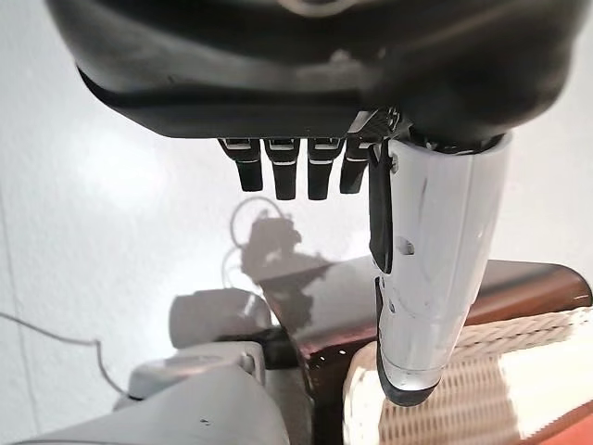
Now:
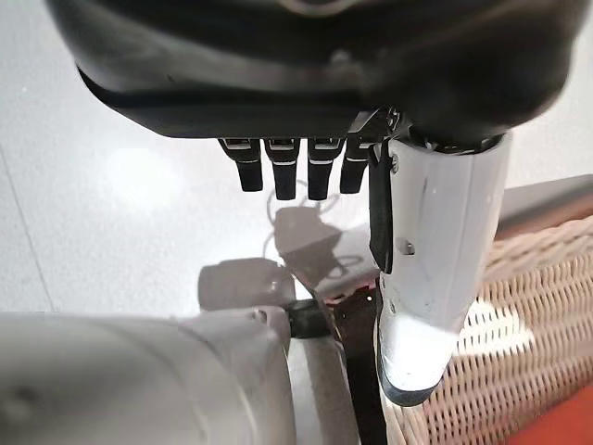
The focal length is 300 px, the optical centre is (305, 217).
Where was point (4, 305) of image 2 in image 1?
out of view
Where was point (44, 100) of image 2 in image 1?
[47, 89]
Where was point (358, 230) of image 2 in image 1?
[338, 267]
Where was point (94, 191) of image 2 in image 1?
[82, 188]
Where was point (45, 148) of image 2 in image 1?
[39, 137]
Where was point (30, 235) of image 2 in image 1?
[5, 222]
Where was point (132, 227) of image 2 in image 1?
[114, 231]
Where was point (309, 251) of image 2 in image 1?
[289, 281]
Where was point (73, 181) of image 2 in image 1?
[62, 174]
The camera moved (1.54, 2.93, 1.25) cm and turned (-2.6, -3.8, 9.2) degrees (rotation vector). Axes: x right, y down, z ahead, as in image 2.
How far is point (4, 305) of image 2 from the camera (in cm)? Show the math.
Same point in image 1: out of view, so can't triangulate
Depth ~ 48.4 cm
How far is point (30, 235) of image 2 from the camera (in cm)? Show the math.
Same point in image 1: (5, 222)
Lens distortion: small
Without the rotation = (5, 222) rotated by (2.6, 3.8, -9.2) degrees = (46, 252)
Parallax in y = 252 - 235 = 17 px
Pixels from centre = 252 - 217 = 35 px
Depth = (focal length * move down - pixels from centre * move ahead) / parallax = (300 * 2.93 - 35 * 1.25) / 17 = (879 - 43.75) / 17 = 835.25 / 17 = 49.1 cm
